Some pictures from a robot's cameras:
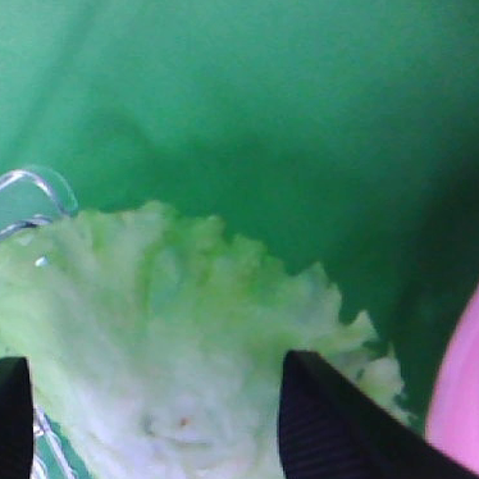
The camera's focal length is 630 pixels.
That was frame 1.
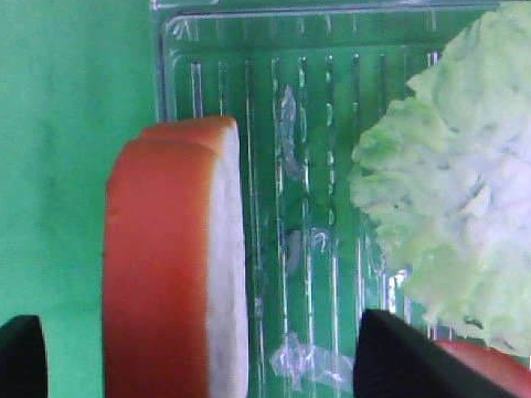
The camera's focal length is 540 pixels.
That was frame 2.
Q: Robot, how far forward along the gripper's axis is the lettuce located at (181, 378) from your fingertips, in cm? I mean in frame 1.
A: 0.8cm
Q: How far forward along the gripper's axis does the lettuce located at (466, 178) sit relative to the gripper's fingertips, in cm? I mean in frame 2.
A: 7.7cm
